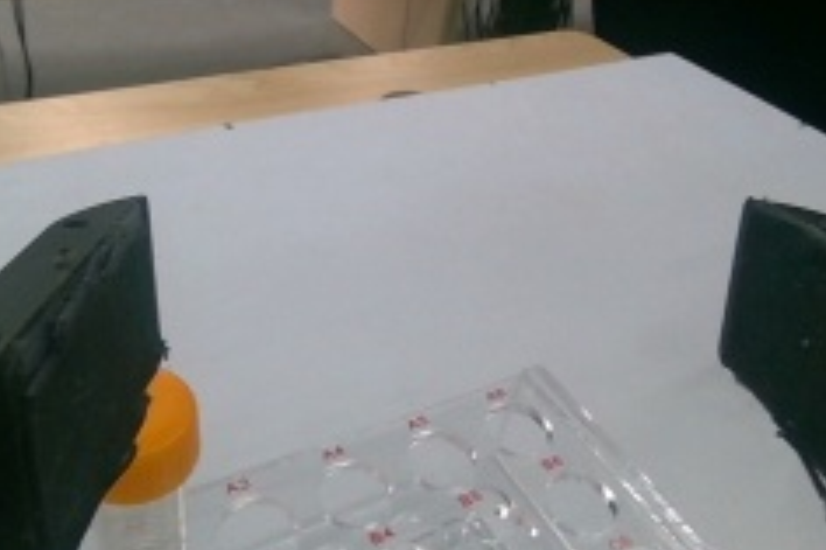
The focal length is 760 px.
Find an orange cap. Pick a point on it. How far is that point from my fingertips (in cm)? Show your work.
Where the fingertips would meet: pixel (431, 244), depth ≈ 11.2 cm
Orange cap: pixel (159, 467), depth ≈ 10.3 cm
Forward = object depth - fingertip depth = 10.3 - 11.2 = -0.9 cm
Right of the fingertips ≈ -3.8 cm
Down from the fingertips ≈ 3.0 cm
Straight-line distance = sqrt(forward^2 + right^2 + down^2) = sqrt((-0.9)^2 + (-3.8)^2 + 3.0^2) = 4.9 cm
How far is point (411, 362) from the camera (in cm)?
30.8
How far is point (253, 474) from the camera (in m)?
0.175
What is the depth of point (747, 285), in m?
0.098
